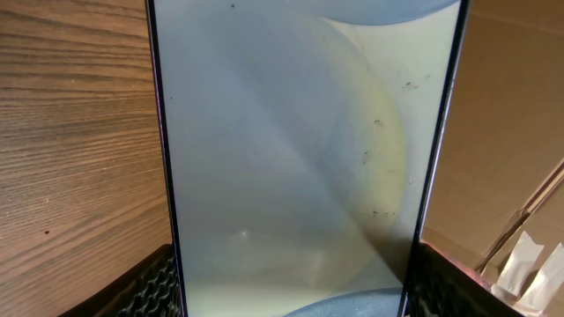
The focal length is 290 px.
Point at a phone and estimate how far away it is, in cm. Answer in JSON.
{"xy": [304, 83], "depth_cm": 7.3}
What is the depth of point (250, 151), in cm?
7.9
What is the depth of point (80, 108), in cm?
19.7
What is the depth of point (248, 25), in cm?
6.8
